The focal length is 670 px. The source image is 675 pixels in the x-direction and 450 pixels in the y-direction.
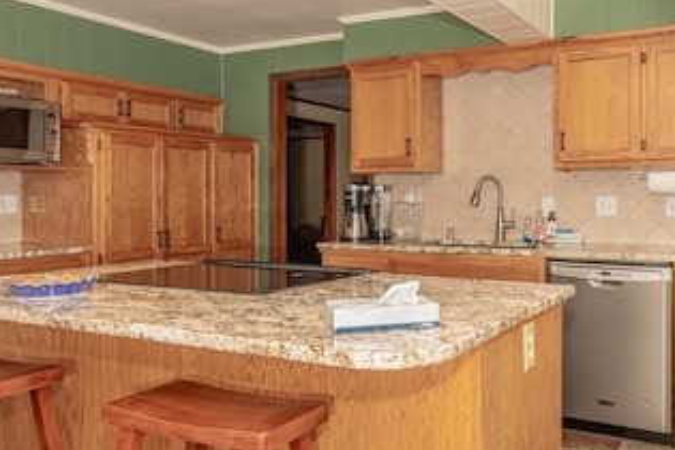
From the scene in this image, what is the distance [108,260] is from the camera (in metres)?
4.28

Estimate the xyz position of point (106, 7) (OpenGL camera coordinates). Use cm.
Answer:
(-146, 141, -454)

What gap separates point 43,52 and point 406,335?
3871mm

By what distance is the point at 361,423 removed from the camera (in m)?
1.70

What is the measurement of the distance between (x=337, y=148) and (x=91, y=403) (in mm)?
5610

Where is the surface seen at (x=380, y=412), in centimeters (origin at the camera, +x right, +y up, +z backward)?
(11, -46, -166)

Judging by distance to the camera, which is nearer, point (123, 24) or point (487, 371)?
point (487, 371)

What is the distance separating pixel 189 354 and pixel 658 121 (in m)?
2.71

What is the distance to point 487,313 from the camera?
159 cm

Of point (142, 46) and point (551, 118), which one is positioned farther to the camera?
point (142, 46)

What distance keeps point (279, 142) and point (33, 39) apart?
5.83 feet

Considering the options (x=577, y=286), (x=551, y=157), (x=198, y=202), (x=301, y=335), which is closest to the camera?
(x=301, y=335)

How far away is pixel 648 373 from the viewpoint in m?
3.12

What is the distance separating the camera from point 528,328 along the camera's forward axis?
1.81m

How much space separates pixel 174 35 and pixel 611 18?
3.24m

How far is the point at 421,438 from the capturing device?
5.23ft

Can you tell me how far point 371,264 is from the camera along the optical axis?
159 inches

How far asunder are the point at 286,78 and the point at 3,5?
1.91 m

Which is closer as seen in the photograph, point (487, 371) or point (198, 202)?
point (487, 371)

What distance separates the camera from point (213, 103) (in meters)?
5.32

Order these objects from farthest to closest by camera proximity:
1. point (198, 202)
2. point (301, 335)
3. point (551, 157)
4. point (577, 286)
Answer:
point (198, 202) > point (551, 157) > point (577, 286) > point (301, 335)

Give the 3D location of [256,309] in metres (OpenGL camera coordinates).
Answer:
(-0.19, -0.21, -1.75)

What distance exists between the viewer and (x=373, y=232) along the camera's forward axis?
4.64 m
